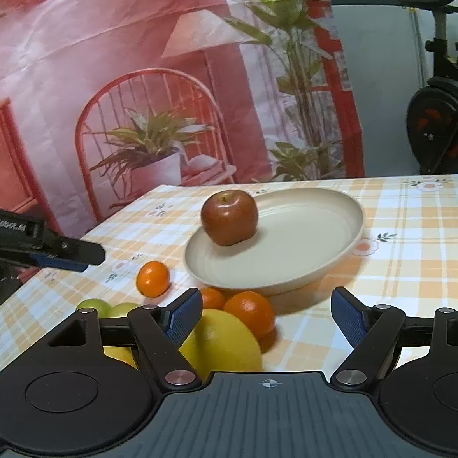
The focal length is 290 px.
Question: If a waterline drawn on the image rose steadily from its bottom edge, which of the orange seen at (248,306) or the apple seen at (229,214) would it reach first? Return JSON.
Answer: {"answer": "the orange"}

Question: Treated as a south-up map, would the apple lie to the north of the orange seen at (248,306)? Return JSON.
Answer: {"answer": "no"}

